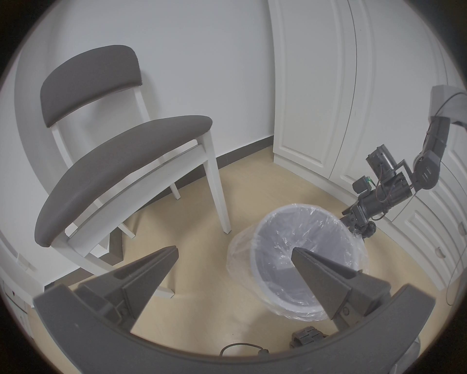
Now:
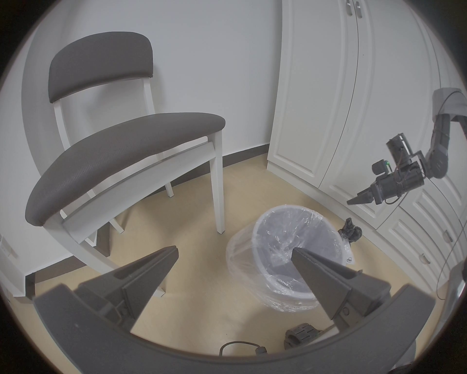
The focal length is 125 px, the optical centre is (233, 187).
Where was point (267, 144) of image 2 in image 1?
[271, 136]
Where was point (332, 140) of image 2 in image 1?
[339, 126]
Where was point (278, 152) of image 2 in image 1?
[284, 144]
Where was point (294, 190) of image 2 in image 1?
[303, 183]
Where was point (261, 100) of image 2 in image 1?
[261, 91]
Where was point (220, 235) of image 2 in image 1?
[226, 235]
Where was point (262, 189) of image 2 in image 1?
[269, 184]
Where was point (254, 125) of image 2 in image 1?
[256, 118]
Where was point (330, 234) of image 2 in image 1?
[339, 234]
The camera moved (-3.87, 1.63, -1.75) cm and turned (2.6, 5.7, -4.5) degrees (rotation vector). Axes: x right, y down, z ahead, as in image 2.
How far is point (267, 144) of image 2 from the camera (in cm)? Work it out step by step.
In image 1: (271, 136)
Lens distortion: small
Corrected for the turn = (271, 136) rotated by (-2.6, -5.7, 4.5) degrees = (261, 146)
Disparity in x = 261 - 267 = -6 px, too small to triangulate
Depth by eye: about 112.4 cm
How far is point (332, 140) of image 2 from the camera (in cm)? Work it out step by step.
In image 1: (339, 126)
Lens distortion: too large to triangulate
Depth by eye: about 47.9 cm
